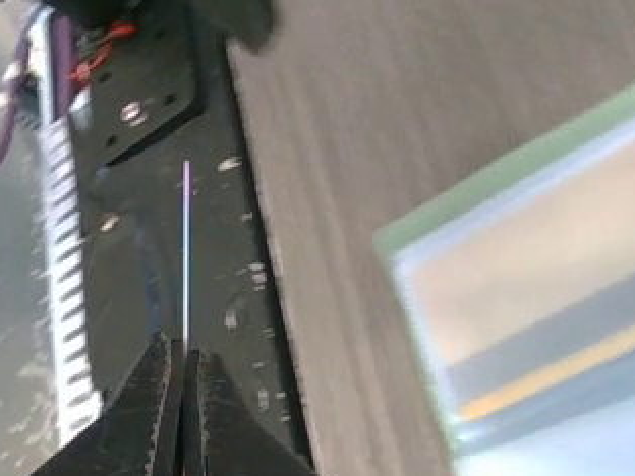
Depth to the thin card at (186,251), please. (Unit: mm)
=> 377 millimeters
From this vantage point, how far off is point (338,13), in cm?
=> 36.7 centimeters
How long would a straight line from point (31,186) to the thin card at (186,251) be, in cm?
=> 13.3 centimeters
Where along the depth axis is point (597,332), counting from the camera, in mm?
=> 257 millimeters
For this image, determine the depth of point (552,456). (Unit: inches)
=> 10.0 inches
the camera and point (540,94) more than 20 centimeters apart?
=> yes
